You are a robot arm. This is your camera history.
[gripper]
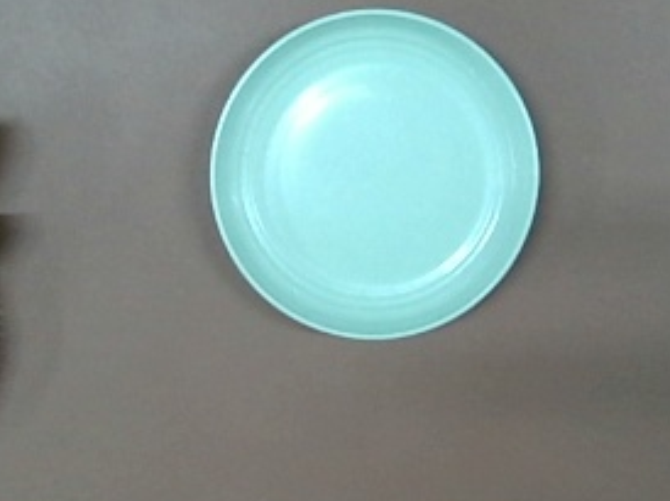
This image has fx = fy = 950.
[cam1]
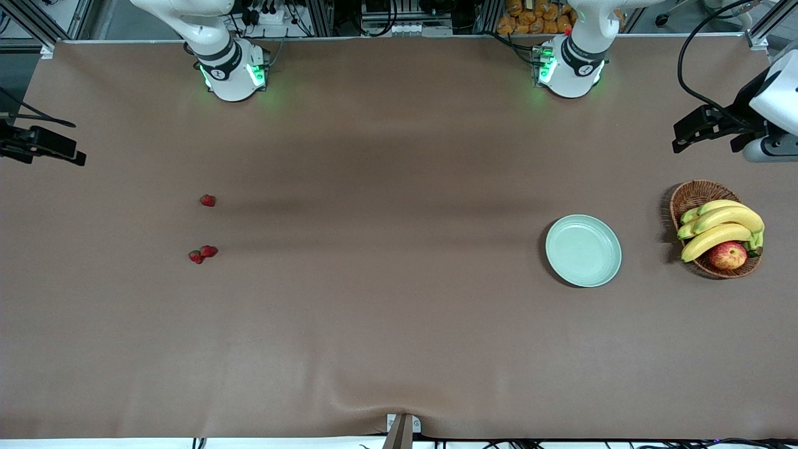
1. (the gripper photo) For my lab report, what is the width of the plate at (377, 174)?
Maybe 7.9in.
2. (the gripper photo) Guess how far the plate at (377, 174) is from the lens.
Its depth is about 23.4in.
